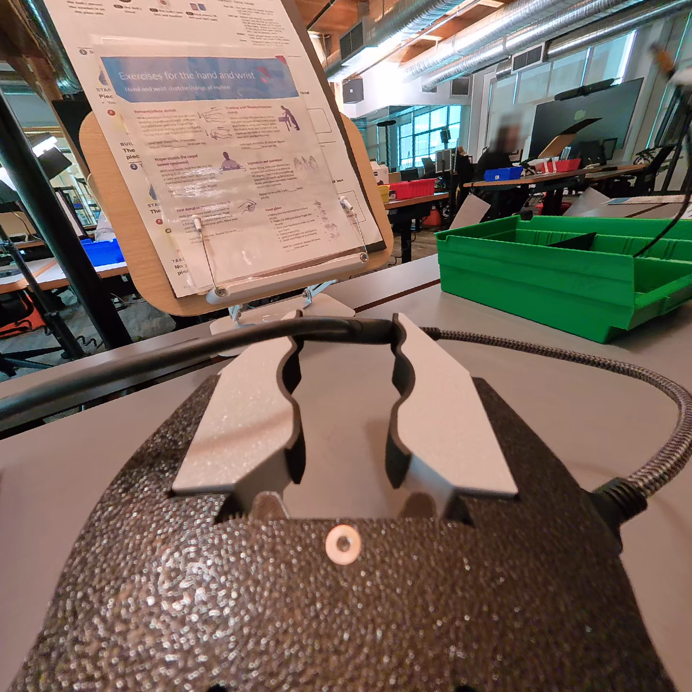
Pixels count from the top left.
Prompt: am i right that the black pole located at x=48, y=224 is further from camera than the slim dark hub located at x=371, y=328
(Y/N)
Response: Y

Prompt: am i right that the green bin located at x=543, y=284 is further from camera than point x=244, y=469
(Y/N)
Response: Y

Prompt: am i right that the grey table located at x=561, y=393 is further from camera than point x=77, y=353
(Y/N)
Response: N

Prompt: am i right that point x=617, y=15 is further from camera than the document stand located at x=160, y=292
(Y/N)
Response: Y

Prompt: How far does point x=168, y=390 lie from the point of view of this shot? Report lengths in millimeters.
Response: About 352 mm.

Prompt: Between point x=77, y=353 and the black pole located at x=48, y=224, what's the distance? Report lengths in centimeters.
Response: Somewhere around 112.0 cm.

